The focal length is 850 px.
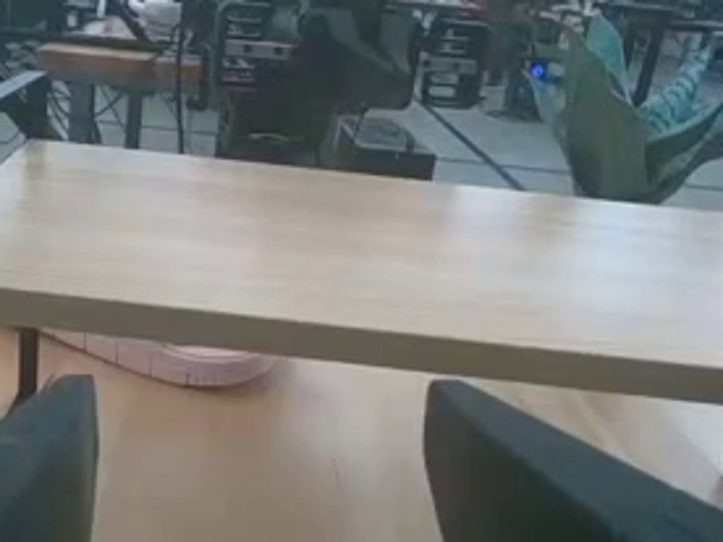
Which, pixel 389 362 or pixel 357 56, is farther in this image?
pixel 357 56

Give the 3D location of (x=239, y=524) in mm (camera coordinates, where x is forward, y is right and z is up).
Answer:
(376, -55, -115)

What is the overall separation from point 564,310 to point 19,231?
18.4 cm

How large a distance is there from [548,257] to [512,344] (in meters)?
0.09

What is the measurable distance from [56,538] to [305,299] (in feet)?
0.61

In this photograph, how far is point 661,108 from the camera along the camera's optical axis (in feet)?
2.14

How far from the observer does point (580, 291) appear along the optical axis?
31.4 cm

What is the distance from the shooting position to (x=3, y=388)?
0.45m

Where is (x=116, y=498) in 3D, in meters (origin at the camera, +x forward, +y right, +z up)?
(0.376, -0.113, -0.106)

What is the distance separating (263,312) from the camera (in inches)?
9.76

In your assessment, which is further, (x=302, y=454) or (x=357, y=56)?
(x=357, y=56)

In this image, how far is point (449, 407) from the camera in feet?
0.33

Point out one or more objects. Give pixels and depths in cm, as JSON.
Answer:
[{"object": "shelf", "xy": [472, 276], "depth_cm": 31.2}]

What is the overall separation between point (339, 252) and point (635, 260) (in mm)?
121

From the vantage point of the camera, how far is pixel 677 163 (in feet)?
2.07

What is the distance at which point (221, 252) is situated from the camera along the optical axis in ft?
0.95

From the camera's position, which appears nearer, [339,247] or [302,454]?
[339,247]

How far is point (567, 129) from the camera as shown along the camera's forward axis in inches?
25.22
